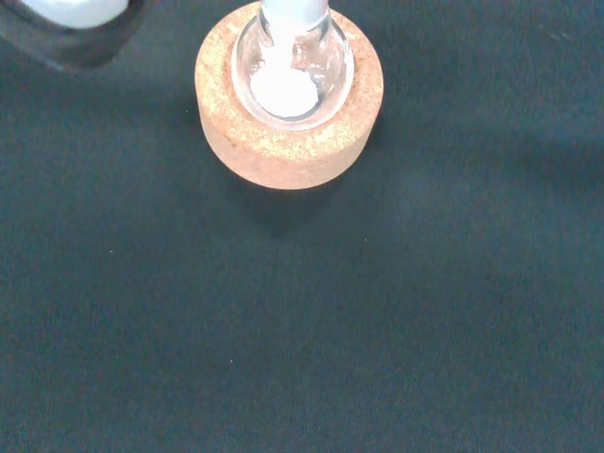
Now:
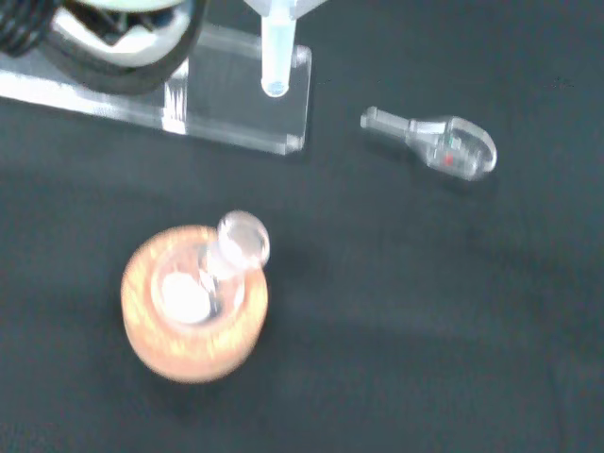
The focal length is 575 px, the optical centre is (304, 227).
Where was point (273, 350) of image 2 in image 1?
[386, 158]
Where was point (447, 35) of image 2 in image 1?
out of view
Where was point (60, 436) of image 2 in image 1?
[134, 250]
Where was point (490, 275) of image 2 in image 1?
out of view
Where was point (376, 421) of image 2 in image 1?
[521, 245]
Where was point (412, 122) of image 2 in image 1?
out of view
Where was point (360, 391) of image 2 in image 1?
[501, 209]
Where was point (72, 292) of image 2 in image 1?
[135, 83]
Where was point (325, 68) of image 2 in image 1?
out of view
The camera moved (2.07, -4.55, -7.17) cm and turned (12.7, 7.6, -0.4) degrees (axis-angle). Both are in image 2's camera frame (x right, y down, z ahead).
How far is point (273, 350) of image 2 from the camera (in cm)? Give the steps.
Match in image 1: (386, 158)
Lens distortion: small
Without the rotation = (386, 158) rotated by (-12.7, -7.6, 0.4) degrees = (309, 287)
Parallax in y = 287 - 350 = -63 px
Pixels from centre = 287 - 227 = 60 px
Depth = (focal length * move down - pixels from centre * move ahead) / parallax = (575 * (-4.55) - 60 * (-7.17)) / (-63) = (-2616.25 - (-430.2)) / (-63) = -2186.05 / (-63) = 34.7 cm
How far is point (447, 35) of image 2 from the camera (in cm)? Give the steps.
Match in image 1: out of view, so can't triangulate
Estimated depth ~ 53.6 cm
